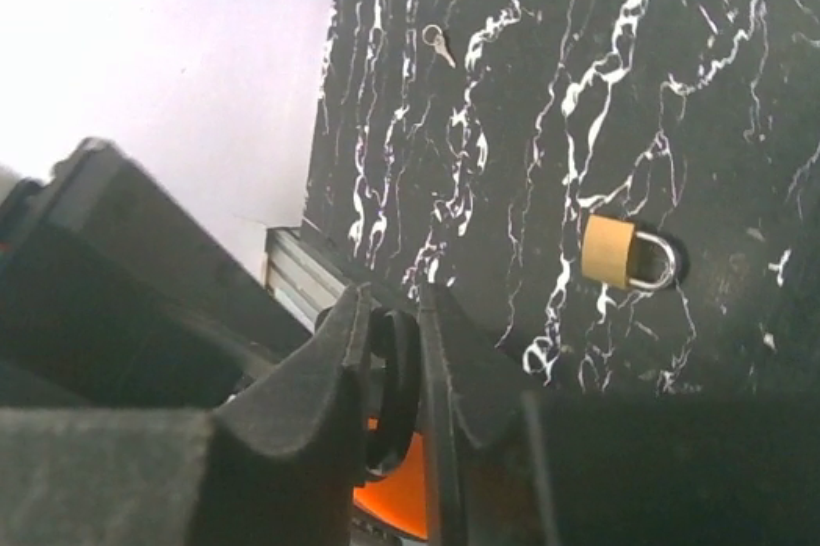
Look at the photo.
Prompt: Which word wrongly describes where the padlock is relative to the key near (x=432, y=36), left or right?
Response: Left.

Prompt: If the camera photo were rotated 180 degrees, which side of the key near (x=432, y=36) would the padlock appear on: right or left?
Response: Left.

